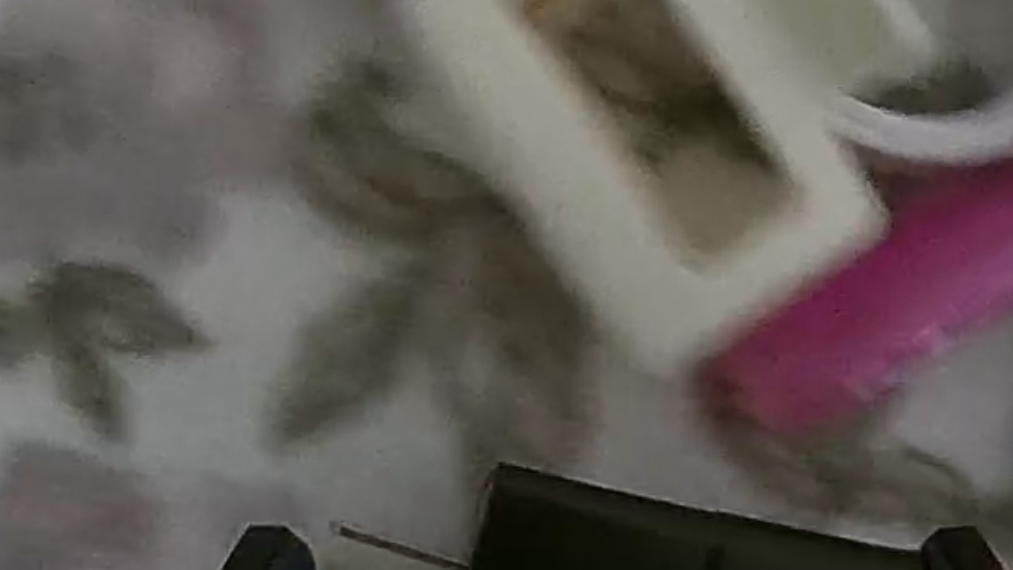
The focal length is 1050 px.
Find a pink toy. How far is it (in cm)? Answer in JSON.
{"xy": [971, 245], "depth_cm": 12.6}
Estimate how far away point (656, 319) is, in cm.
11.0
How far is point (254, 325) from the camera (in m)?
0.133
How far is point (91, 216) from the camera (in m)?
0.132
